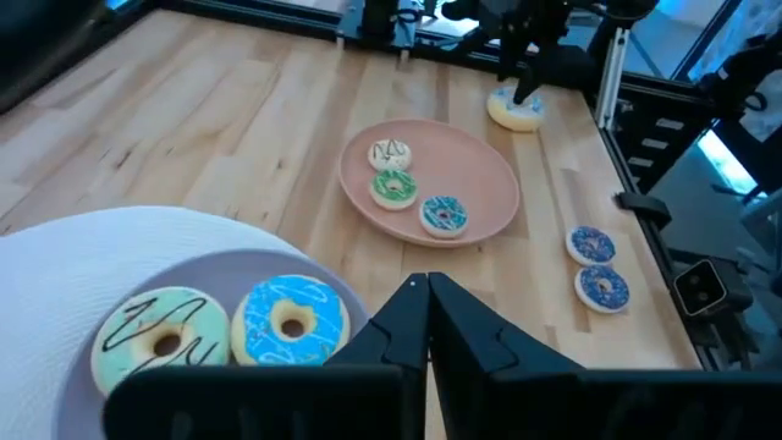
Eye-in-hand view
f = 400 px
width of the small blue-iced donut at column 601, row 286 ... 4.9 cm.
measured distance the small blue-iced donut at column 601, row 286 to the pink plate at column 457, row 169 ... 19.8 cm.
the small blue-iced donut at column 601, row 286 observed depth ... 37.3 cm.
